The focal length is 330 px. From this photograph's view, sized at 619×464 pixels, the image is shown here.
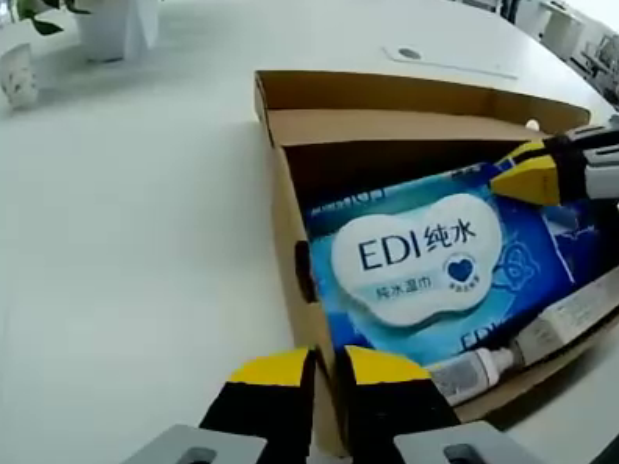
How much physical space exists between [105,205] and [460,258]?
11.03 inches

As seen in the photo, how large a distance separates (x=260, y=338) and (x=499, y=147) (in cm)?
21.6

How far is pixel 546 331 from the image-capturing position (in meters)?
0.156

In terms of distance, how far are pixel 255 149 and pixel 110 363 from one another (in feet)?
0.740

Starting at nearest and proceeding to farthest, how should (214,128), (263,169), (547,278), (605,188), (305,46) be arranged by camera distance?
(605,188) → (547,278) → (263,169) → (214,128) → (305,46)

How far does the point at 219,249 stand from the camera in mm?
240

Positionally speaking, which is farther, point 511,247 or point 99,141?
point 99,141

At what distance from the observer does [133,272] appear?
22.0 cm

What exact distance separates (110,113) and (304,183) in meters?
0.290

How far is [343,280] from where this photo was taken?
0.181 meters

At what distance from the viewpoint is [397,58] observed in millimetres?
467

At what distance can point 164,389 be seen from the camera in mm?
177

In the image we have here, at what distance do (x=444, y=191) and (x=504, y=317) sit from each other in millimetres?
91

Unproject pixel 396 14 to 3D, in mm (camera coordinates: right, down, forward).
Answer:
(197, -503, 631)

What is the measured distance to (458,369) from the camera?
16.5 cm

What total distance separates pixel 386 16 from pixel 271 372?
75.9 cm

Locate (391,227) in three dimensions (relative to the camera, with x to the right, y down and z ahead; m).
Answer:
(0.048, -0.002, 0.192)

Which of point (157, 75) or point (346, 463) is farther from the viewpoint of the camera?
point (157, 75)

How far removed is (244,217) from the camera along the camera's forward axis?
0.850 ft

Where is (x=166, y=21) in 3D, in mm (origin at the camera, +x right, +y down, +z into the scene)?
(-289, -402, 506)

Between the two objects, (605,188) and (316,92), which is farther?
(316,92)

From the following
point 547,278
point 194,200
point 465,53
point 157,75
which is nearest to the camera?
point 547,278

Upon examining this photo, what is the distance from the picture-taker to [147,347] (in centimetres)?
19.1
